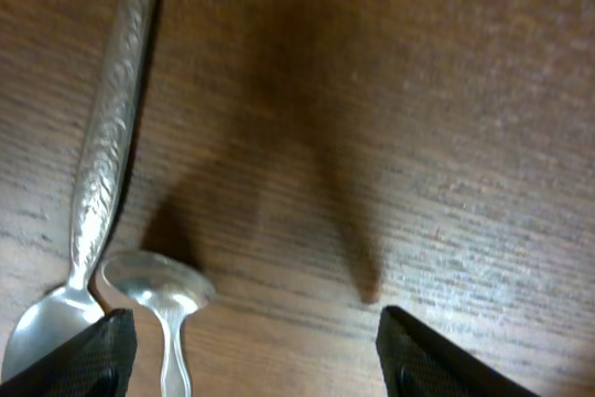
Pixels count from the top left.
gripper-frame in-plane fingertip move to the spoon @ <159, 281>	left by 2.6 centimeters, up by 1.0 centimeters
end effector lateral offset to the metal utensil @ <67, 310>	left by 5.4 centimeters
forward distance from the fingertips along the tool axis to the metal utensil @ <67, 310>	0.7 centimeters
